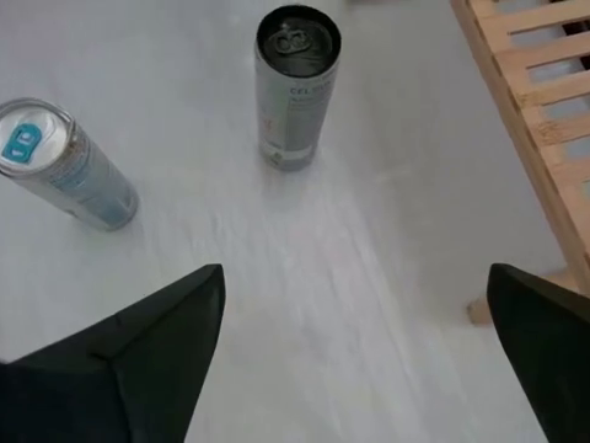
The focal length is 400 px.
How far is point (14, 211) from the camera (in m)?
0.357
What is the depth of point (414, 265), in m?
0.389
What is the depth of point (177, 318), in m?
0.078
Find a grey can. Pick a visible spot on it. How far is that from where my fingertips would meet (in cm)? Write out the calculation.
Where the fingertips would meet: pixel (359, 290), depth: about 10.9 cm
Grey can: pixel (36, 147), depth: about 23.9 cm
Ahead = object depth - fingertip depth = 23.9 - 10.9 = 13.0 cm
Right of the fingertips: about -18.3 cm
Down from the fingertips: about -6.4 cm
Straight-line distance = sqrt(ahead^2 + right^2 + down^2) = sqrt(13.0^2 + (-18.3)^2 + (-6.4)^2) = 23.3 cm
